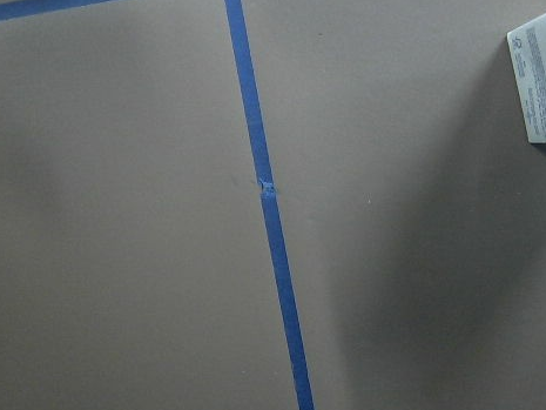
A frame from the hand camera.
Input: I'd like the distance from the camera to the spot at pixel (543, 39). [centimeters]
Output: I'd say 28.5 cm.
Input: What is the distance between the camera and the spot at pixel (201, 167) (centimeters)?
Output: It's about 33.8 cm away.
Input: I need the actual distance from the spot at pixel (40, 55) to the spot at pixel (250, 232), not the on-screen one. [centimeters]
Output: About 16.7 cm.
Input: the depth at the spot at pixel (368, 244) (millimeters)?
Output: Around 341 mm.
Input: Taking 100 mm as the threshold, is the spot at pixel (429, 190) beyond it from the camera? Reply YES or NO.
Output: YES
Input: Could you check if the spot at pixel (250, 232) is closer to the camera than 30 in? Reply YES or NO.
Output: YES
